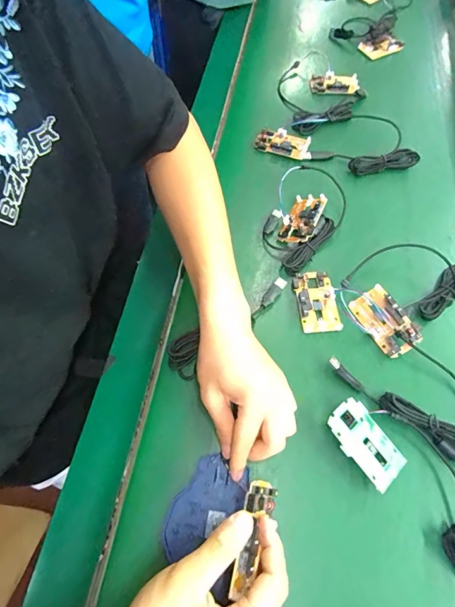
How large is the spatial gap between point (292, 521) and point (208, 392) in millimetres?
146

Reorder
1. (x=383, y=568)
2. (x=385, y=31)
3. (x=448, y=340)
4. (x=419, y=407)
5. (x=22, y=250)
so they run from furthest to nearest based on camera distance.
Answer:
(x=385, y=31), (x=448, y=340), (x=419, y=407), (x=383, y=568), (x=22, y=250)

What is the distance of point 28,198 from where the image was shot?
0.275 meters

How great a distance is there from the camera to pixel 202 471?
343 millimetres

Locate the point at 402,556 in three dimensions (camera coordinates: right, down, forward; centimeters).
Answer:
(15.8, 22.9, 32.1)

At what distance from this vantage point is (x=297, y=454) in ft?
1.169

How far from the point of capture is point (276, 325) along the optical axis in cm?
41.5

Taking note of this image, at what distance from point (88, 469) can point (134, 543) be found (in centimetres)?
8.0

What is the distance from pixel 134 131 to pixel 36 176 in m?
0.103

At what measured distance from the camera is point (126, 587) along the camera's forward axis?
30.0cm

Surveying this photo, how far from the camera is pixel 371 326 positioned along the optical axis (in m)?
0.412

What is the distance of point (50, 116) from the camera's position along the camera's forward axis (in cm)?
27.3

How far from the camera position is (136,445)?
359 mm

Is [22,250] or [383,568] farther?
[383,568]

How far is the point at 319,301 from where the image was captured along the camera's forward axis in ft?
1.396

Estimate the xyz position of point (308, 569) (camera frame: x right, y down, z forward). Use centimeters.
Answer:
(7.2, 23.6, 31.6)

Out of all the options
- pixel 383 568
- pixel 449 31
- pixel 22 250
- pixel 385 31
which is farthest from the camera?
pixel 449 31

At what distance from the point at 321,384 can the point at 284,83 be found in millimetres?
552

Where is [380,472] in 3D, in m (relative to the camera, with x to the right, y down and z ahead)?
(0.143, 0.157, 0.331)

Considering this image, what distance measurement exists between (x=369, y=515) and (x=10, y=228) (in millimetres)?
397

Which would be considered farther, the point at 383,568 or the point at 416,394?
the point at 416,394

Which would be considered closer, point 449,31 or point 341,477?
point 341,477
